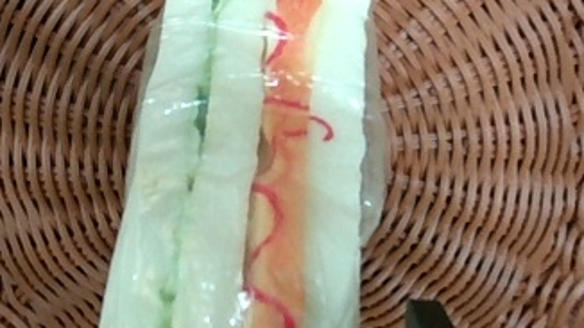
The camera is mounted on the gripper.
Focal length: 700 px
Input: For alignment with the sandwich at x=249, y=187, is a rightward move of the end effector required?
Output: Yes.
